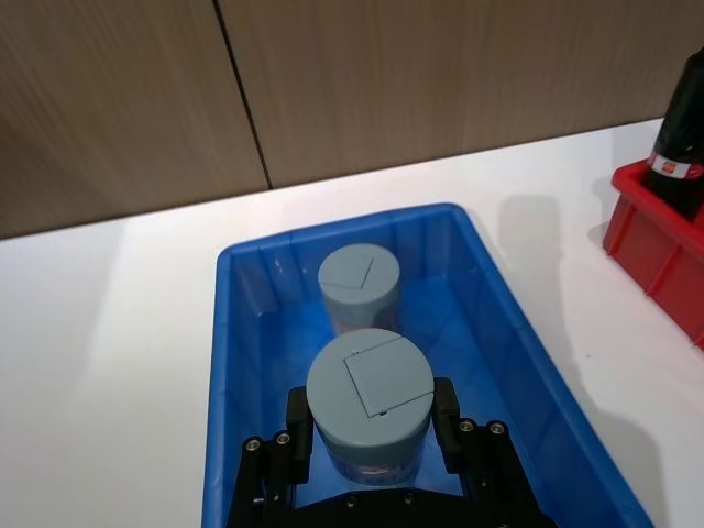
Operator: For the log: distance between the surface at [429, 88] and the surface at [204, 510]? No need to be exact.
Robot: 40 cm
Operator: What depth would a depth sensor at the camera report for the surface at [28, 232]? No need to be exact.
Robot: 46 cm
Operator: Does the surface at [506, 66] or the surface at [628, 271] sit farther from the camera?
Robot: the surface at [506, 66]
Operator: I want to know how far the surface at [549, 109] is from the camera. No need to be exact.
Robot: 47 cm
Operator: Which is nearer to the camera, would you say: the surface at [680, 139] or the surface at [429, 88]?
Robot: the surface at [680, 139]
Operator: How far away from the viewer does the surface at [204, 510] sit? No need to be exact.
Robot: 18 cm
